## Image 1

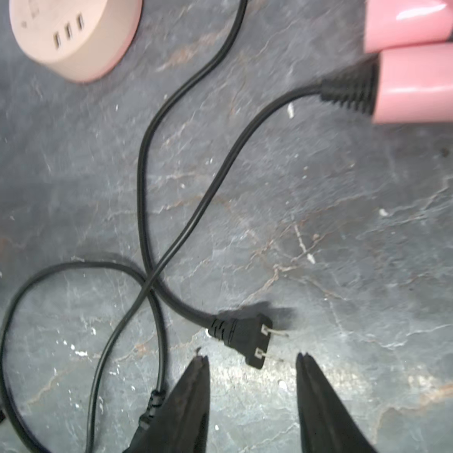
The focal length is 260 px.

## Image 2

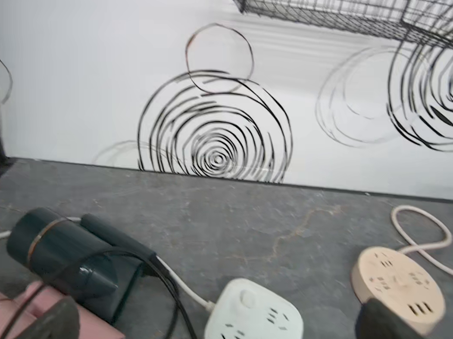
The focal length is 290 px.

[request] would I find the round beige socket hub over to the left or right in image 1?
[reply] left
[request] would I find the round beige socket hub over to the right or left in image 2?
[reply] right
